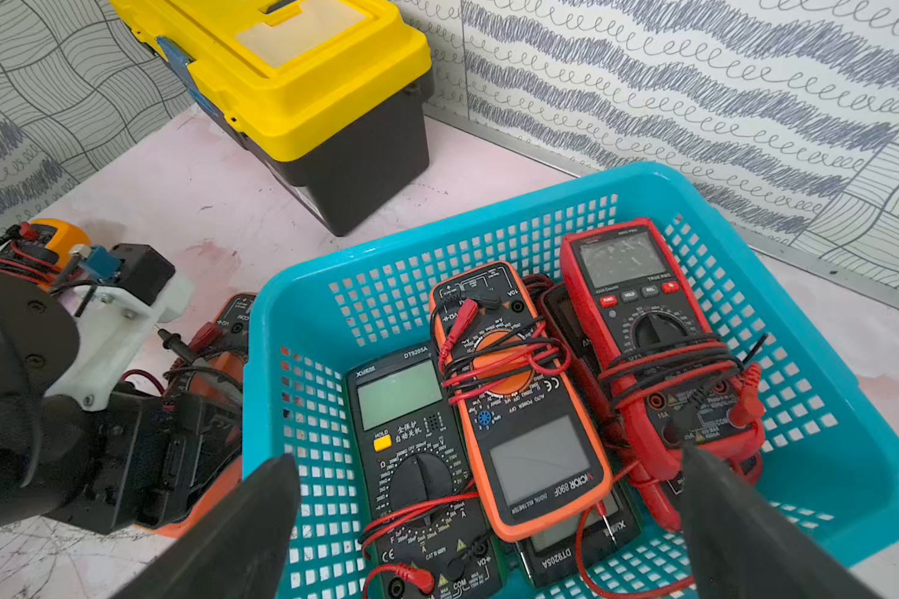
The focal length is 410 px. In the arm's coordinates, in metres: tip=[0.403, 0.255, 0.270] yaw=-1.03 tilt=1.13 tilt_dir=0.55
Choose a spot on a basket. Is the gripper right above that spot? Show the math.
Basket: pixel (471, 217)
Going straight down, the gripper lands at: (486, 546)
Offset right in the image ≈ -0.012 m
Offset up in the image ≈ 0.198 m
Image right, in the arm's axes = (cos(yaw), sin(yaw)) = (cos(-1.03), sin(-1.03)) = (0.515, -0.857)
Image up, in the arm's axes = (-sin(yaw), cos(yaw)) = (0.857, 0.515)
Move = offset right * image right + offset up * image up = -0.012 * (0.515, -0.857) + 0.198 * (0.857, 0.515) = (0.164, 0.112) m
New position = tip + move = (0.403, 0.255) + (0.164, 0.112) = (0.567, 0.367) m
Distance to move = sqrt(0.164^2 + 0.112^2) = 0.199 m
Lined up (within 0.02 m)? 0.199 >= 0.02, so no
